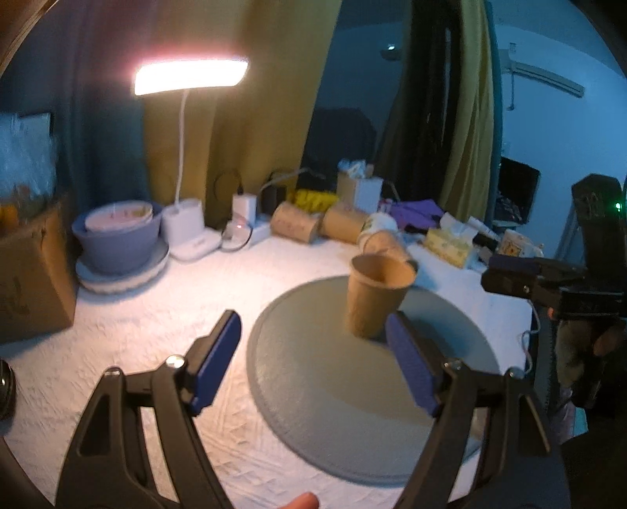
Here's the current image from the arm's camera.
Judging by the photo, is the desk lamp more to the left or more to the right than the brown paper cup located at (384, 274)?
Left
Is the brown paper cup too wide to be grasped by fingers that can open only to 40 millimeters? (Y/N)
Y
